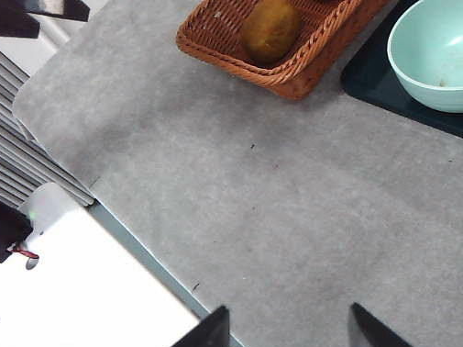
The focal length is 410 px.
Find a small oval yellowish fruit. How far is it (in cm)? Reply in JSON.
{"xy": [270, 29], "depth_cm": 43.5}
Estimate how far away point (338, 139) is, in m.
0.399
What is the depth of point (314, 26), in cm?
47.8
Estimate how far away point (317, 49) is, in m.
0.385
